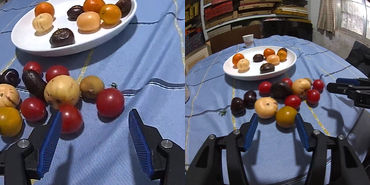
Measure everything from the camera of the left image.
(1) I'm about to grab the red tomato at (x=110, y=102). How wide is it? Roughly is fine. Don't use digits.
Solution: Three centimetres.
